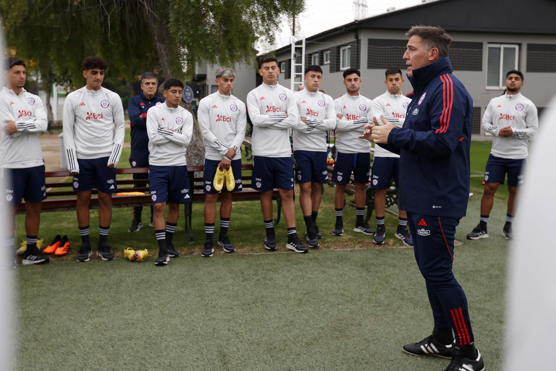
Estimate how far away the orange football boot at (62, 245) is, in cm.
529.7
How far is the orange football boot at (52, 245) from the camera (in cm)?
527.3
